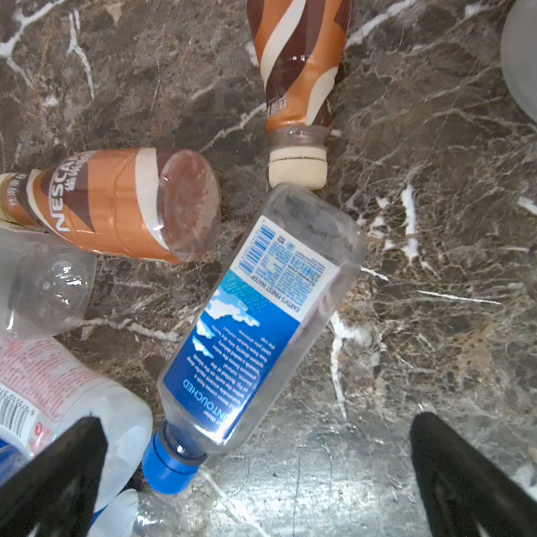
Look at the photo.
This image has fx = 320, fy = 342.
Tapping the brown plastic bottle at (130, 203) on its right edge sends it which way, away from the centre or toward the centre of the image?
away from the centre
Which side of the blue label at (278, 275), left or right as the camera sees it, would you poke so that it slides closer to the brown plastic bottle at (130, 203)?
right
